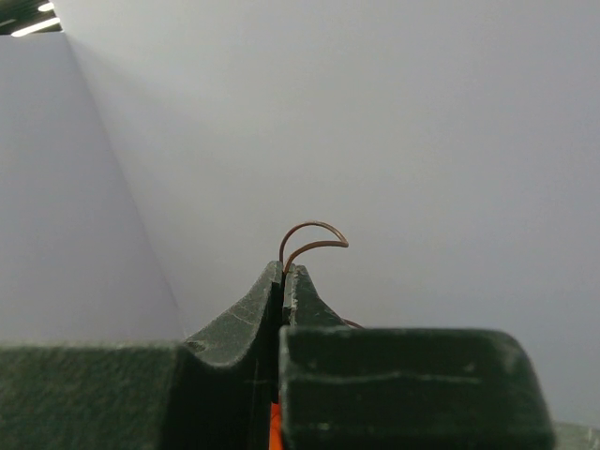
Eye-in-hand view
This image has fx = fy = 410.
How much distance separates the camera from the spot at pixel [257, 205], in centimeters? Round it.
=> Approx. 86 centimeters.
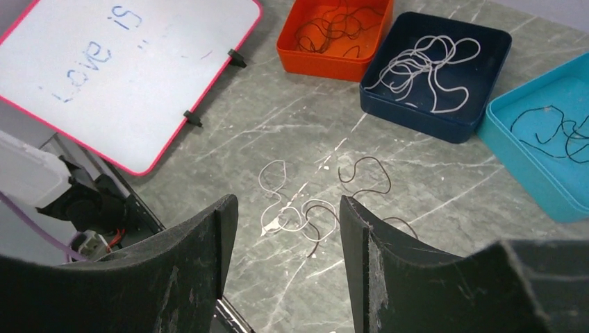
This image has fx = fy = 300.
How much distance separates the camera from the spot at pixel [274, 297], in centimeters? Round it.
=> Approx. 44 centimeters.
